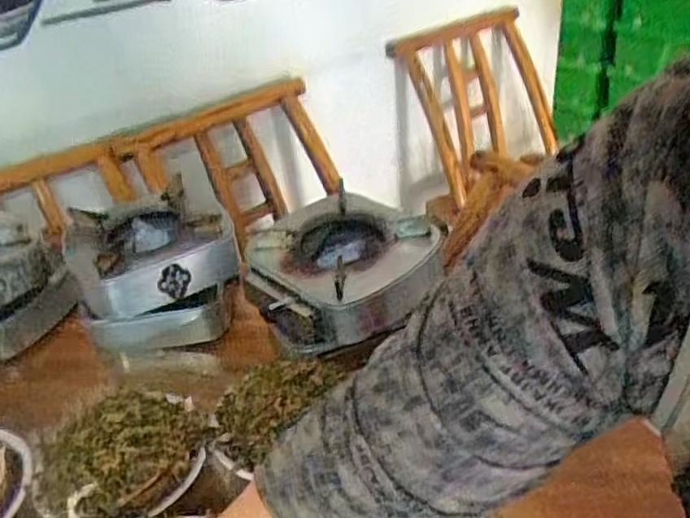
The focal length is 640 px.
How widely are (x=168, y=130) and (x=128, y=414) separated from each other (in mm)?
717

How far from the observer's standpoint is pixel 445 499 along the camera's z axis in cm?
26.9

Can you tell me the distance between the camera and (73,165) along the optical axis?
114.2 cm

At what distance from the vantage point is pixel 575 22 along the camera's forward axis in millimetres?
2563

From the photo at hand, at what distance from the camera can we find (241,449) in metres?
0.581

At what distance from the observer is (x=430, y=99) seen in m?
1.700

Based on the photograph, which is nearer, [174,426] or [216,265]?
[174,426]

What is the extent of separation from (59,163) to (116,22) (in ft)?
1.108

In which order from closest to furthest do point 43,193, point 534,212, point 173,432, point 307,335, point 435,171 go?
1. point 534,212
2. point 173,432
3. point 307,335
4. point 43,193
5. point 435,171

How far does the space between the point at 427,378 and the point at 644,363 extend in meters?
0.082

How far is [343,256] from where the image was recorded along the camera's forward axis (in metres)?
0.716

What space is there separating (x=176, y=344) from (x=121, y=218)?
0.589ft

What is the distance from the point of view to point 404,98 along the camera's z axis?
1.634 m

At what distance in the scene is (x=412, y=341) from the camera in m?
0.272

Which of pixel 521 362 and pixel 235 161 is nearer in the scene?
pixel 521 362

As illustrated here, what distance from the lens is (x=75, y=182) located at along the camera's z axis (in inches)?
45.43

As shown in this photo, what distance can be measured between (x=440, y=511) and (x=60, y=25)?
1.169 m

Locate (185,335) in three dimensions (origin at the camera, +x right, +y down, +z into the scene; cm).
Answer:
(-20.4, 9.8, 81.6)

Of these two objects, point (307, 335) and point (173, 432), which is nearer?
point (173, 432)

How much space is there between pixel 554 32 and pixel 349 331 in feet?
5.364

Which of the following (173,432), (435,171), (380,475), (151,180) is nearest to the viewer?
(380,475)

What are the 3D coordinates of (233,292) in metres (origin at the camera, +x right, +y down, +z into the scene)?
(-0.140, 0.043, 0.803)

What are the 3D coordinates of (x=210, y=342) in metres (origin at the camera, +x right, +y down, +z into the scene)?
(-0.176, 0.109, 0.834)
